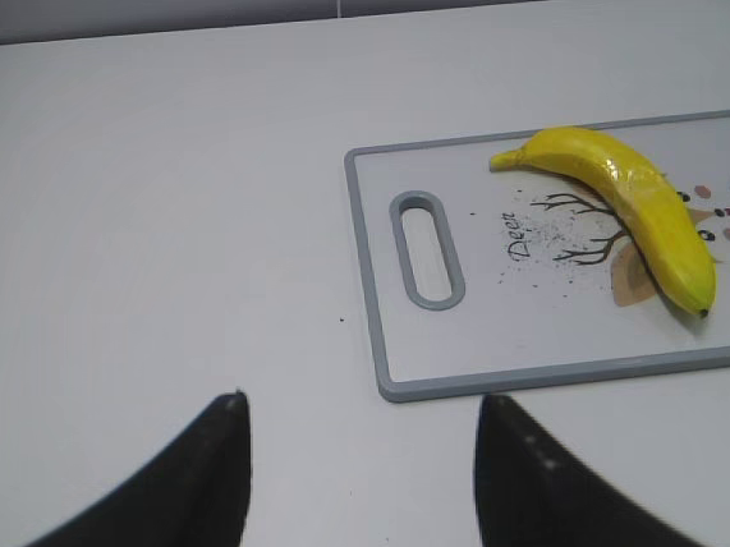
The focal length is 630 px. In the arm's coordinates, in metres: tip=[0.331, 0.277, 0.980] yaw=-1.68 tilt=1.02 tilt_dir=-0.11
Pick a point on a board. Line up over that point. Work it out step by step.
Board: pixel (386, 308)
Where the gripper would land: below the picture
Gap right in the picture ~ 0.020 m
Gap up in the picture ~ 0.189 m
Picture right, in the arm's axes = (cos(yaw), sin(yaw)) = (cos(-1.68), sin(-1.68)) = (-0.109, -0.994)
Picture up, in the arm's axes = (-sin(yaw), cos(yaw)) = (0.994, -0.109)
Move = gap right * picture right + gap up * picture up = 0.020 * (-0.109, -0.994) + 0.189 * (0.994, -0.109) = (0.186, -0.040) m
New position = tip + move = (0.331, 0.277) + (0.186, -0.040) = (0.517, 0.237) m
Distance to move = sqrt(0.186**2 + (-0.040)**2) = 0.190 m
Lined up already (within 0.02 m)? 0.190 >= 0.02, so no
